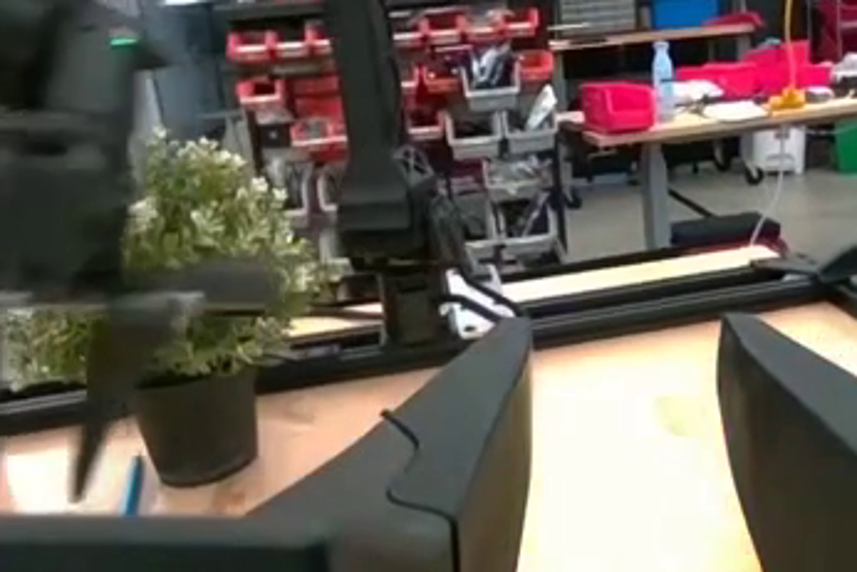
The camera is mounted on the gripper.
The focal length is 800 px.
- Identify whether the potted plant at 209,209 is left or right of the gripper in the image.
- Left.
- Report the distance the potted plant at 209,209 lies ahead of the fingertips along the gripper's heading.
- 0.356 m.
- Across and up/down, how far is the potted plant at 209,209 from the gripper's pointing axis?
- Left by 0.217 m / down by 0.114 m.
